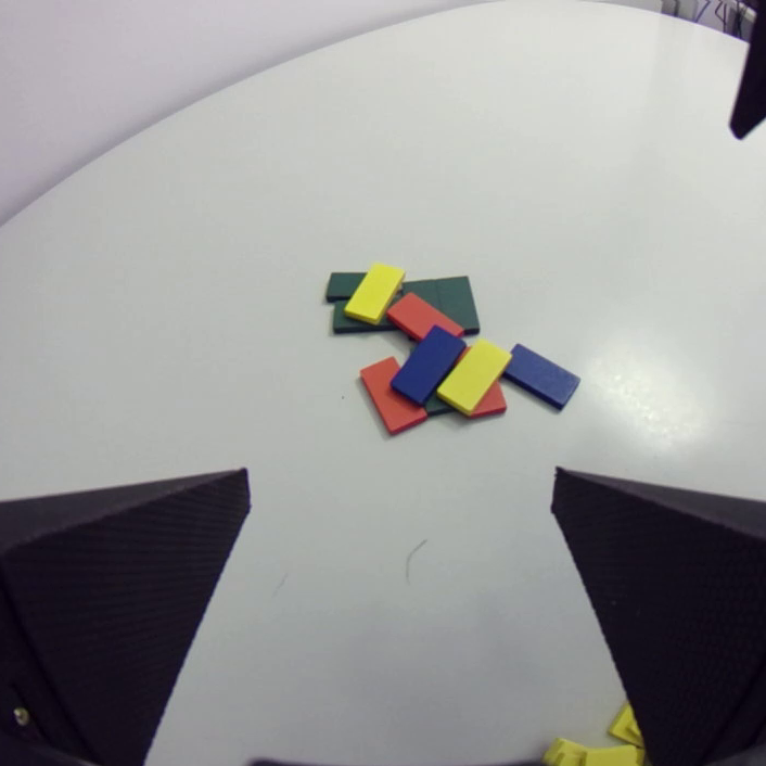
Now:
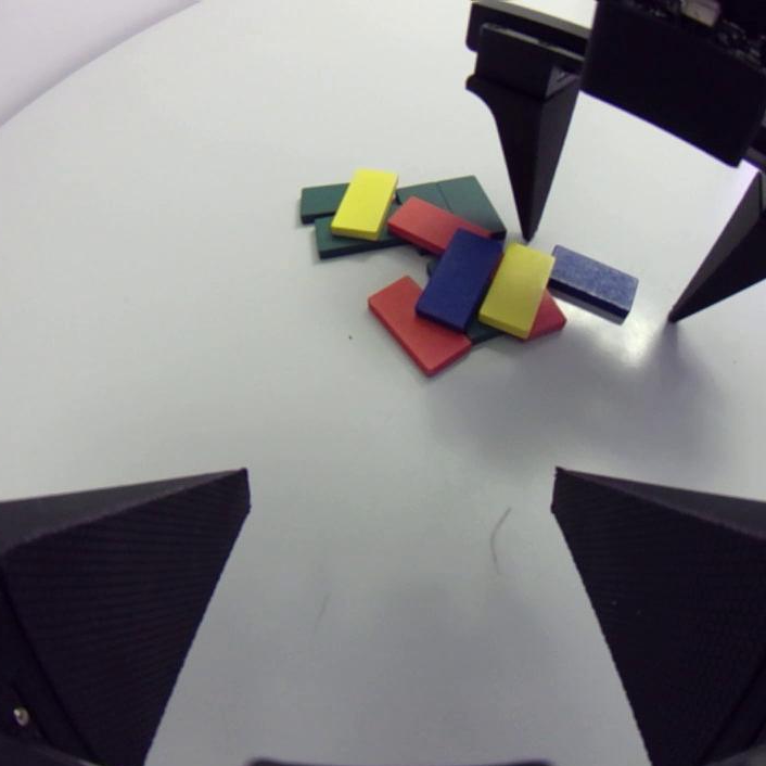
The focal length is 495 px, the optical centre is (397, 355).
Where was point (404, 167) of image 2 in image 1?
[412, 264]
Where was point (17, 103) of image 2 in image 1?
[113, 139]
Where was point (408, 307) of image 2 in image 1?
[386, 381]
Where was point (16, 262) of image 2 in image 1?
[103, 291]
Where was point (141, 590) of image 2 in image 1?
on the gripper
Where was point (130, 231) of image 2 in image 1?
[196, 286]
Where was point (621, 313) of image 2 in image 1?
[557, 405]
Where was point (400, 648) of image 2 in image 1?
[327, 624]
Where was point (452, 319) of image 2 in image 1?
[414, 394]
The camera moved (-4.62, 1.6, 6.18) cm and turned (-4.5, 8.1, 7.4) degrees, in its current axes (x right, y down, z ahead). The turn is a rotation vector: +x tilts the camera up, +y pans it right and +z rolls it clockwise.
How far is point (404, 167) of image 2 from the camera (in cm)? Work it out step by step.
Match in image 1: (412, 264)
Lens distortion: too large to triangulate
Estimated depth ≈ 25.0 cm
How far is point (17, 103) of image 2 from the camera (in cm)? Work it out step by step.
Match in image 1: (113, 139)
Lens distortion: too large to triangulate
Estimated depth ≈ 35.4 cm
